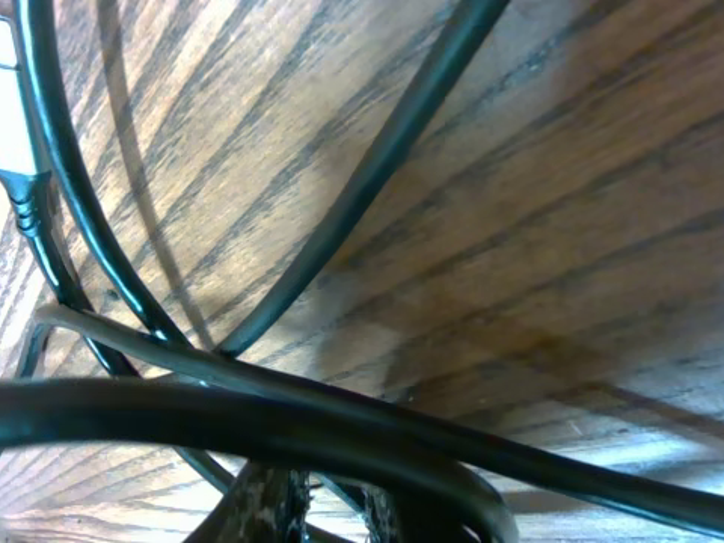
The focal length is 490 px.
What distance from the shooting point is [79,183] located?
0.282 ft

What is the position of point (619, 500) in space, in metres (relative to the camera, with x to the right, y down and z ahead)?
(0.038, 0.034, 0.073)

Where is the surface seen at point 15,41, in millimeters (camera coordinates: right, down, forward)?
(-59, -39, 80)

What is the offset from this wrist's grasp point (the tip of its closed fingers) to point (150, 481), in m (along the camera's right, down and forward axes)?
(-0.067, 0.036, 0.066)

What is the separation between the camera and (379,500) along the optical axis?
0.076 m

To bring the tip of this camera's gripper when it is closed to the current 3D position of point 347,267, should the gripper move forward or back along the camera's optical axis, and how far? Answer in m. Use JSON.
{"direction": "back", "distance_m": 0.017}

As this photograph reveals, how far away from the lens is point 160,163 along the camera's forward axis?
0.084 m

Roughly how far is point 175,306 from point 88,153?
35 millimetres

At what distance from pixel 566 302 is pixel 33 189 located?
102 mm

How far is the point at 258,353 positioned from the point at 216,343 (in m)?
0.011

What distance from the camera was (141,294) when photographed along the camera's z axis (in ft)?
0.324

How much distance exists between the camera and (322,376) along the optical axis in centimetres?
9.5

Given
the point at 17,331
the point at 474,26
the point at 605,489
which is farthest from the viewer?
the point at 17,331

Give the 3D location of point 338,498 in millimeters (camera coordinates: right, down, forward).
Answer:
(-6, 54, 116)

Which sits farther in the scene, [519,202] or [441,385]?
[441,385]

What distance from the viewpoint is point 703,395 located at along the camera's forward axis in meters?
0.064

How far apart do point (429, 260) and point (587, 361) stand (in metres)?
0.026

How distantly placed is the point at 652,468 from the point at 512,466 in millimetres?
20

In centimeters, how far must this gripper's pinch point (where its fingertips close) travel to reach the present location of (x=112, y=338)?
5.5

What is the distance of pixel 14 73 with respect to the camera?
82 mm

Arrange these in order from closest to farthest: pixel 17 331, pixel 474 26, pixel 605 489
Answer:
1. pixel 474 26
2. pixel 605 489
3. pixel 17 331

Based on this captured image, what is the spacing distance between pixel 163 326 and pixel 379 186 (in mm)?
61

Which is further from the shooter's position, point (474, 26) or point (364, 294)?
point (364, 294)

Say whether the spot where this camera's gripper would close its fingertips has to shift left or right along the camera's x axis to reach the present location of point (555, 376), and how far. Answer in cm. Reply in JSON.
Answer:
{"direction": "right", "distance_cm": 3.2}

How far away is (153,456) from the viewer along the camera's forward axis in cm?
14.9

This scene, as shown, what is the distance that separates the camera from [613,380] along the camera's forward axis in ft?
0.225
